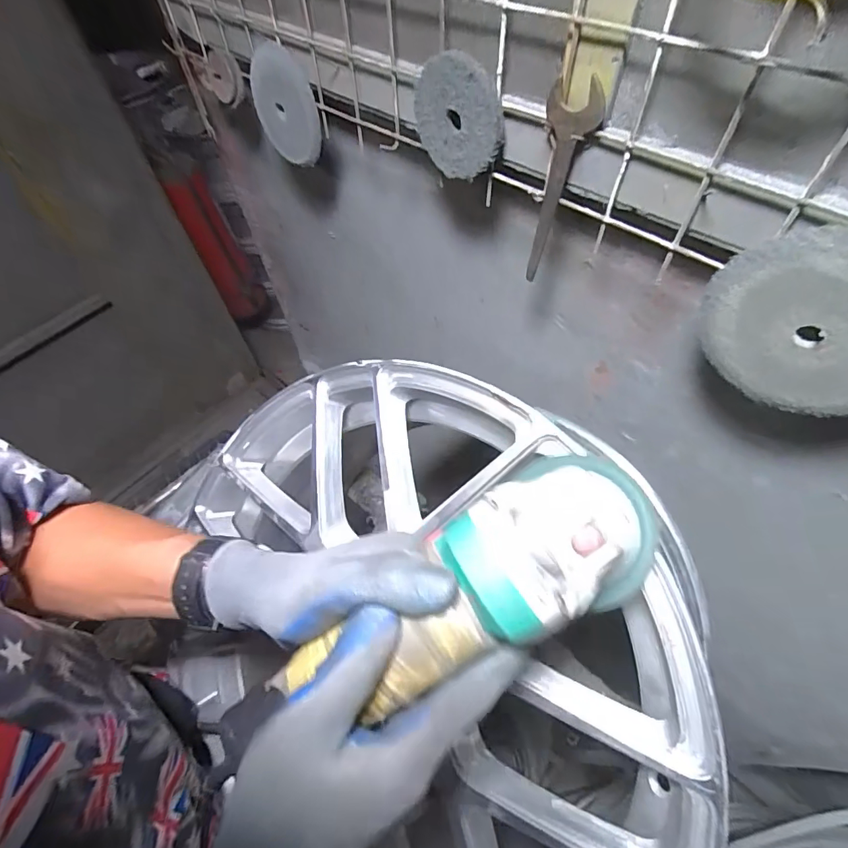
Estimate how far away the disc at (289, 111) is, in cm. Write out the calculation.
Edge pixels: (263, 41), (308, 166)
Physical size ≈ 14.4 cm
Size in pixels = √((308 − 263)² + (166 − 41)²) = 133 px
Focal length ≈ 460 px
Distance = focal length × physical size / size in pixels = 460 × 14.4 / 133 = 49.8 cm
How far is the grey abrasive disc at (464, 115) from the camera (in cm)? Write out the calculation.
Edge pixels: (450, 49), (467, 181)
Physical size ≈ 10.7 cm
Size in pixels = √((467 − 450)² + (181 − 49)²) = 133 px
Distance = focal length × physical size / size in pixels = 460 × 10.7 / 133 = 37.0 cm
